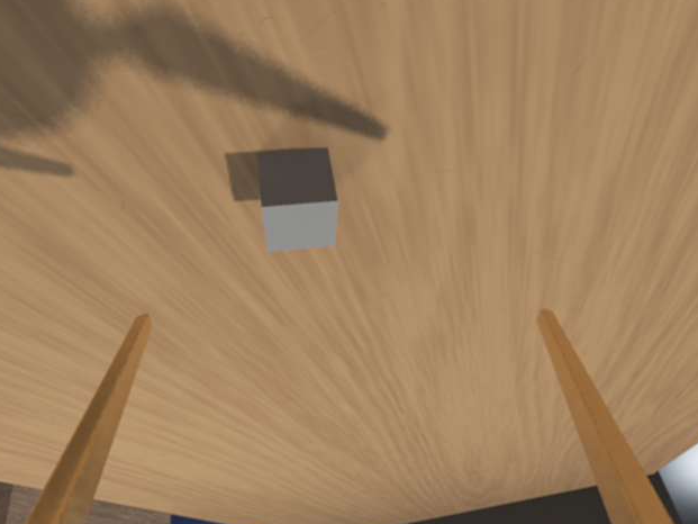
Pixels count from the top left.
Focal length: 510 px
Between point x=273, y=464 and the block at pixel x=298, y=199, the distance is 43.0 cm.
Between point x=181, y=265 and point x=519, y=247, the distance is 15.6 cm.
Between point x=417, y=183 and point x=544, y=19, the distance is 7.0 cm.
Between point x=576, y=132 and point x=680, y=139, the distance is 4.8 cm.
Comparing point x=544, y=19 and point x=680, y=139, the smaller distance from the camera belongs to point x=544, y=19.
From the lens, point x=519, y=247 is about 24.7 cm away.
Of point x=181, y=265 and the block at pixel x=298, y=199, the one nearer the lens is the block at pixel x=298, y=199.
